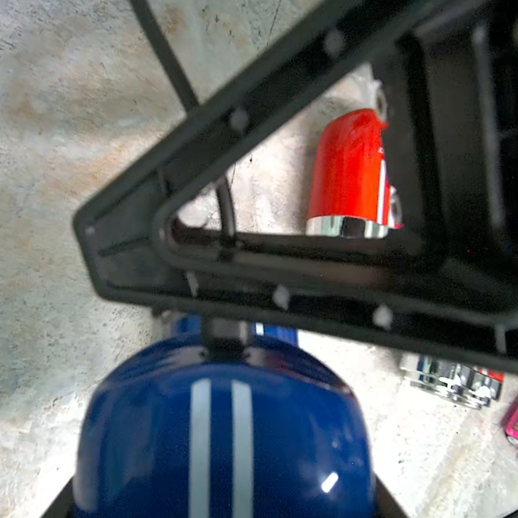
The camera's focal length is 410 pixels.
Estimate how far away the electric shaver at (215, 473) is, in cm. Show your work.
Actual size ≈ 5.1 cm
Edge pixels: (75, 473), (373, 473)
Size in the image = 373 - 75 = 298 px
Depth = focal length × actual size / size in the image = 410 × 5.1 / 298 = 7.0 cm
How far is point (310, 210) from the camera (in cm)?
19.7
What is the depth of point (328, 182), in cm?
18.9
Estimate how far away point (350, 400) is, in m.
0.07
